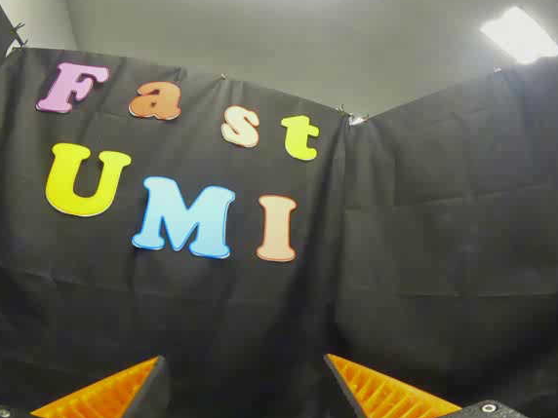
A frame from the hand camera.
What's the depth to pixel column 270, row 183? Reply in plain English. Pixel column 270, row 183 lies at roughly 137 cm from the camera.
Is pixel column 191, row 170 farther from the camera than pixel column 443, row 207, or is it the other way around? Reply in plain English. Of pixel column 191, row 170 and pixel column 443, row 207, the more remote from the camera is pixel column 191, row 170.
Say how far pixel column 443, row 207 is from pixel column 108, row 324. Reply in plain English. The estimated distance from pixel column 108, row 324 to pixel column 443, row 207 is 119 cm.
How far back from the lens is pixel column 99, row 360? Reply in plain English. Relative to the camera, pixel column 99, row 360 sits at a depth of 82 cm.
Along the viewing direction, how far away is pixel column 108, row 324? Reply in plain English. The z-distance from the camera to pixel column 108, row 324 is 89 cm.
